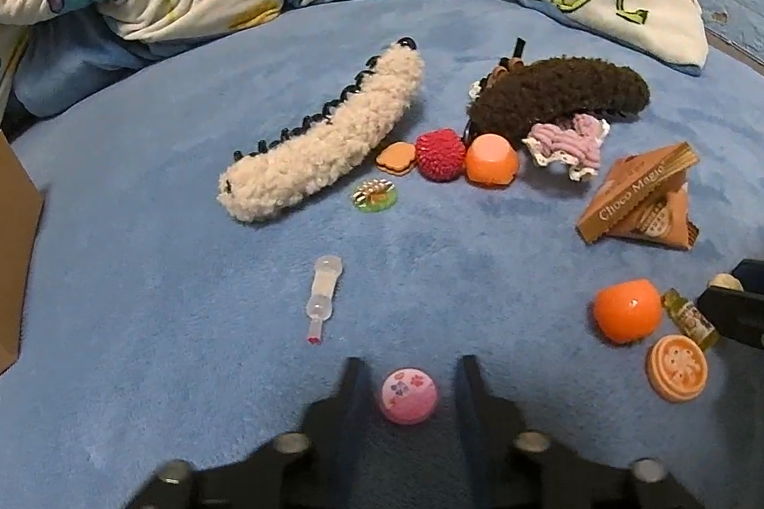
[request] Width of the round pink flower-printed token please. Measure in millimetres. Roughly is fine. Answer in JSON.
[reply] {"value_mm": 19}
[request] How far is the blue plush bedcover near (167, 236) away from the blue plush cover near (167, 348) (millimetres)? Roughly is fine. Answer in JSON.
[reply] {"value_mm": 68}
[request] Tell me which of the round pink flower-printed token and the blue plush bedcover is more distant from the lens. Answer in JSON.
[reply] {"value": "blue plush bedcover"}
